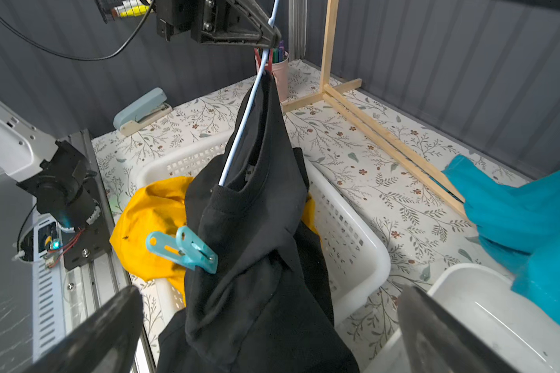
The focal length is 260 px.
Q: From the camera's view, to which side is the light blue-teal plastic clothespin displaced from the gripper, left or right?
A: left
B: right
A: A
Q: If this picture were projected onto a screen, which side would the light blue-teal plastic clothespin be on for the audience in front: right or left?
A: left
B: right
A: A
